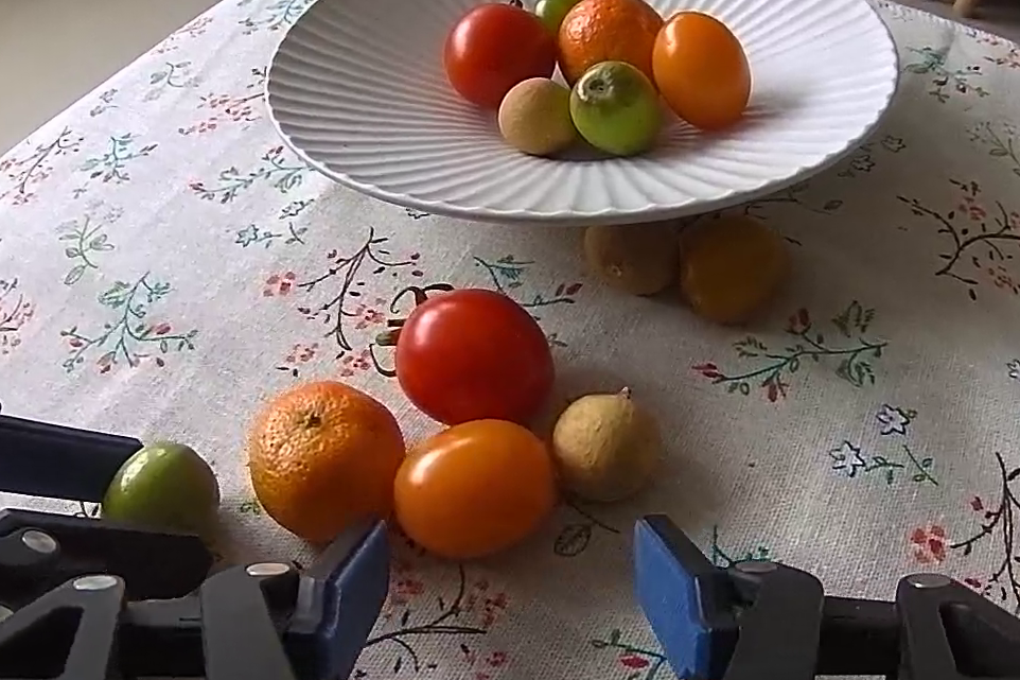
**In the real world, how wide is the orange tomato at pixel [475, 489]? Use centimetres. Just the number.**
3.5

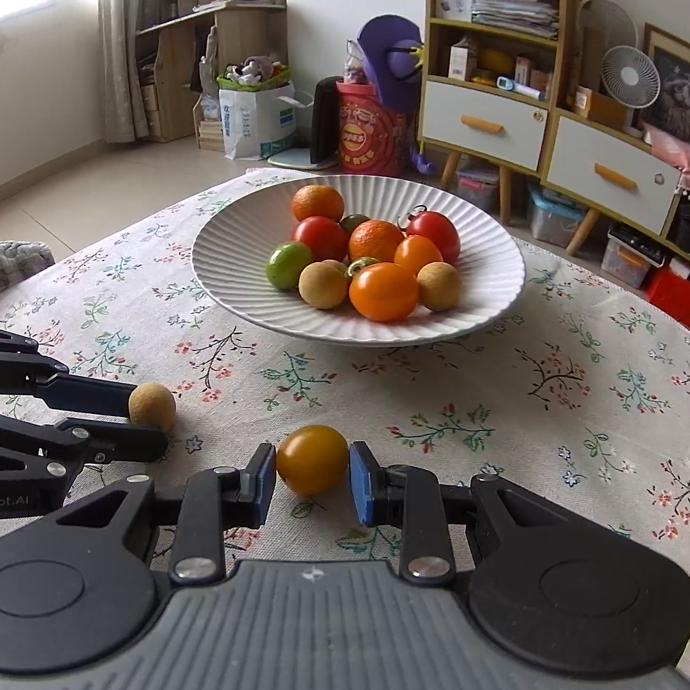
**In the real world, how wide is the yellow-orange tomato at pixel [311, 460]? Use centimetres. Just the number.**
2.8

